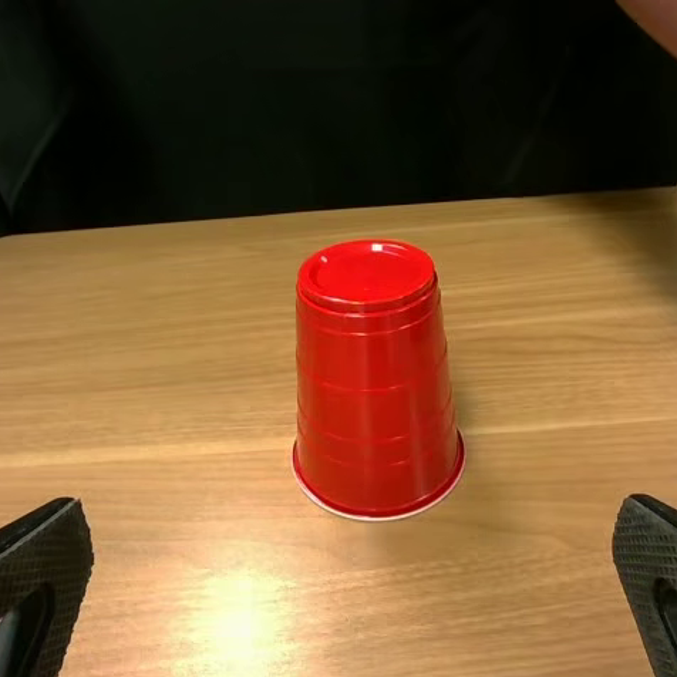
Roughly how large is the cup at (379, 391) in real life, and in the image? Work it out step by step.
Physical size ≈ 13.5 cm
Endpoints: (379, 239), (379, 518)
Size in the image = 518 - 239 = 279 px
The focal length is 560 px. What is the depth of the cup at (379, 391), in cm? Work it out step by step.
Distance = focal length × physical size / size in the image = 560 × 13.5 / 279 = 27.1 cm
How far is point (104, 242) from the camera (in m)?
0.58
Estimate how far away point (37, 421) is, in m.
0.35
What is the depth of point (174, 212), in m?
0.68
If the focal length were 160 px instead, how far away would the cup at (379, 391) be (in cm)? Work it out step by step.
Distance = focal length × physical size / size in the image = 160 × 13.5 / 279 = 7.7 cm
